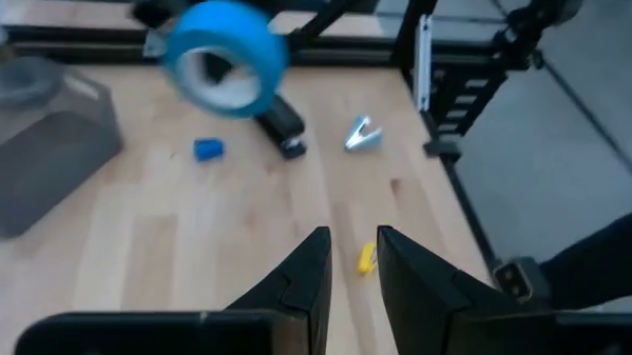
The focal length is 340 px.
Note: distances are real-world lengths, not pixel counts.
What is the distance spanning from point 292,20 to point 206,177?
1.260 feet

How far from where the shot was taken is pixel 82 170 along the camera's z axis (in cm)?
40.9

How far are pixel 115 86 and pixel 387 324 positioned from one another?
50.7cm

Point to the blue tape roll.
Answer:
[226,57]

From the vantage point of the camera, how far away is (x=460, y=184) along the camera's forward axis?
0.492 m

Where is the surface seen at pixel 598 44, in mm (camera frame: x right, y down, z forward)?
(2160, -1016, 2558)

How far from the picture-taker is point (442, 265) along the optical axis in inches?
2.97

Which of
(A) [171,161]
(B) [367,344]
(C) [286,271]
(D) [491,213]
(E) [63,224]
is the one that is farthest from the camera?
(D) [491,213]

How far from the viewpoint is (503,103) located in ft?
6.525

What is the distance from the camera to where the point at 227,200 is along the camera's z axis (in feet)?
1.412

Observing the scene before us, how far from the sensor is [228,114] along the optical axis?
204 mm

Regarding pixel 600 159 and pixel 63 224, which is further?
pixel 600 159

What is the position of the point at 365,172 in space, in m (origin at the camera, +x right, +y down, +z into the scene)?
(0.070, -0.007, 0.485)

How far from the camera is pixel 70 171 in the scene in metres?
0.392

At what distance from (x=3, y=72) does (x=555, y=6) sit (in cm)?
83.0

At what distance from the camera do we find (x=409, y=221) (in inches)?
17.53

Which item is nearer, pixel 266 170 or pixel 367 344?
pixel 367 344

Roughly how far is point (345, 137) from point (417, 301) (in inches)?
17.95
